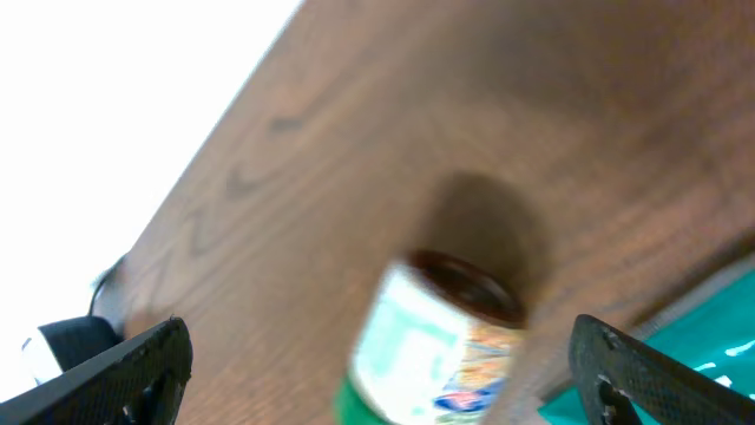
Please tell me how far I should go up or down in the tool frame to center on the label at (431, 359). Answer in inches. Down by 1.8 inches.
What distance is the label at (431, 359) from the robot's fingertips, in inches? 2.6 inches.
